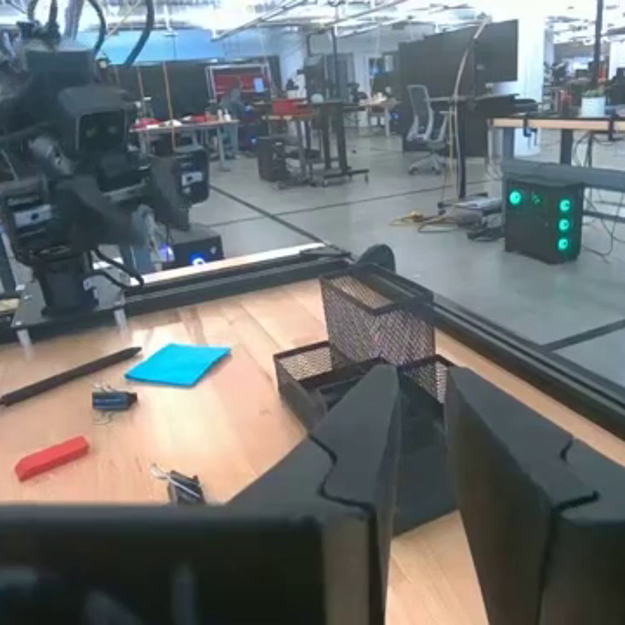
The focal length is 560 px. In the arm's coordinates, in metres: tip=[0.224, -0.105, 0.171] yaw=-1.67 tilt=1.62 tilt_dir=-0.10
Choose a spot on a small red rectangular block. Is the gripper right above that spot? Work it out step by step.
Small red rectangular block: pixel (59, 453)
Going straight down, the gripper lands: below the picture
Gap right in the picture ≈ -0.256 m
Gap up in the picture ≈ 0.273 m
Picture right, in the arm's axes = (cos(yaw), sin(yaw)) = (cos(-1.67), sin(-1.67)) = (-0.099, -0.995)
Picture up, in the arm's axes = (-sin(yaw), cos(yaw)) = (0.995, -0.099)
Move = gap right · picture right + gap up · picture up = -0.256 · (-0.099, -0.995) + 0.273 · (0.995, -0.099) = (0.297, 0.228) m
New position = tip + move = (0.224, -0.105) + (0.297, 0.228) = (0.521, 0.123) m
Distance to move = √(0.297² + 0.228²) = 0.374 m
Lined up (within 0.02 m)? 0.374 ≥ 0.02, so no
